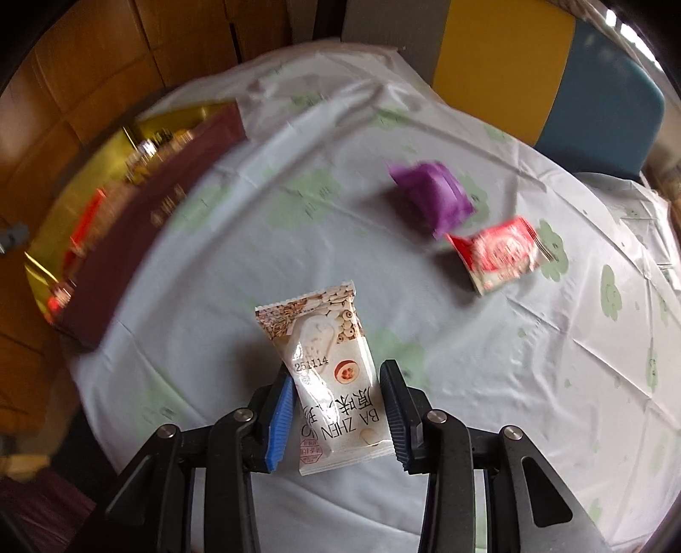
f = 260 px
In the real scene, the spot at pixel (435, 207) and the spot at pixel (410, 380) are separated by 112 mm, point to point.
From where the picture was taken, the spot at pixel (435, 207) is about 160 mm away.
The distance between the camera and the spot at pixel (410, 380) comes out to 137 mm.
